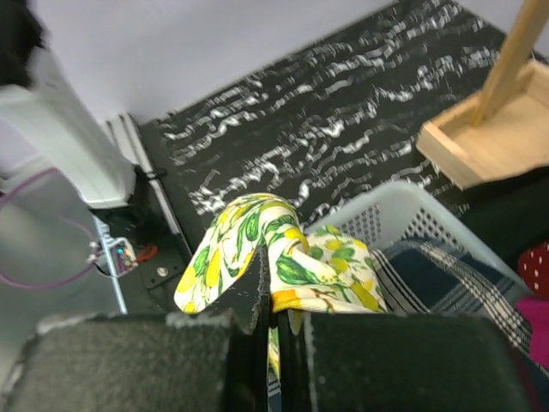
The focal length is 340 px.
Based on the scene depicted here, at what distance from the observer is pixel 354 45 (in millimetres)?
717

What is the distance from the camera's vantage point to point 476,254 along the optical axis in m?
0.377

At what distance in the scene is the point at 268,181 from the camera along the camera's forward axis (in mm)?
588

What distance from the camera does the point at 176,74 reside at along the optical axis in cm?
70.1

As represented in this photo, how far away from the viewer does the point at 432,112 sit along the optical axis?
603mm

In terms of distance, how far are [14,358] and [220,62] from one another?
776mm

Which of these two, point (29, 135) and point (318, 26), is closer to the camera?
point (29, 135)

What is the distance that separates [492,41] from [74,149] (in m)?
0.762

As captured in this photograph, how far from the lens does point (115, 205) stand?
1.422ft

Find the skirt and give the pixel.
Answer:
(256, 239)

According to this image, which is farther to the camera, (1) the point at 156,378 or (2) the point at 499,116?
(2) the point at 499,116

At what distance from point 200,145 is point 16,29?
0.403 metres

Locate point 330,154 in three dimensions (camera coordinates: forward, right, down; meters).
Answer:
(0.594, 0.093, -0.098)

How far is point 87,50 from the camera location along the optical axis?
59.9 centimetres

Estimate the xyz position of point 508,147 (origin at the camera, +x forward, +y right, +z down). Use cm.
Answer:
(54.0, 37.4, -10.2)

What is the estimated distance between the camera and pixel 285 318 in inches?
3.39

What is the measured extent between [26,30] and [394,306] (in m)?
0.428

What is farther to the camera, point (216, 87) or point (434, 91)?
point (216, 87)
